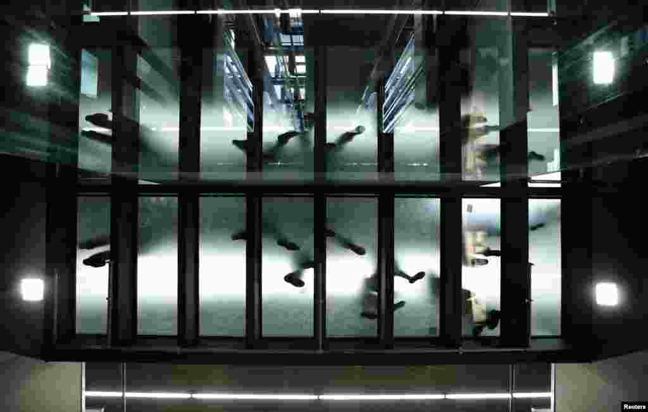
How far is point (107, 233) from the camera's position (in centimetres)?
338

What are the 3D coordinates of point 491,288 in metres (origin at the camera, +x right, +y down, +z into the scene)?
(1.74, 0.86, 3.38)

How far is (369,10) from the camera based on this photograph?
95.0 inches

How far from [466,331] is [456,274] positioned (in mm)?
646

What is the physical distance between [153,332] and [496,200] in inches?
151

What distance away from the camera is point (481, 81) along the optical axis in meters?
2.10

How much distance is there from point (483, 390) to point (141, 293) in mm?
3700

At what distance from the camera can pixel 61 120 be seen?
183 cm

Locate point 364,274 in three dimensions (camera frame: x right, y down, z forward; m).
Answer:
(0.41, 0.70, 3.32)

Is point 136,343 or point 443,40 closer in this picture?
point 443,40

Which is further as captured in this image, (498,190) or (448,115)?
(498,190)

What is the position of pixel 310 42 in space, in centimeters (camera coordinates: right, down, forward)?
(-10, -124, 247)

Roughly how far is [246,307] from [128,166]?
5.43 ft

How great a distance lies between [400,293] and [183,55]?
2.80 meters

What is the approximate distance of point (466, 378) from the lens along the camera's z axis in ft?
11.2

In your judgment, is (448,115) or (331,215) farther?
(331,215)

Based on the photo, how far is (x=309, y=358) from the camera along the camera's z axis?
3.14m

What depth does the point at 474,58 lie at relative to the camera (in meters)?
2.14

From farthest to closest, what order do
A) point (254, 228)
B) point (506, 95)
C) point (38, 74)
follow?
point (254, 228) > point (506, 95) > point (38, 74)

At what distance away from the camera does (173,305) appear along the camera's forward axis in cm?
335

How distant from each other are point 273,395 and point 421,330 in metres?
1.67

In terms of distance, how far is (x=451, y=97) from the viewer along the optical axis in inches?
93.0

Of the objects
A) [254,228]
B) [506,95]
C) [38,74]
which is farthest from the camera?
[254,228]
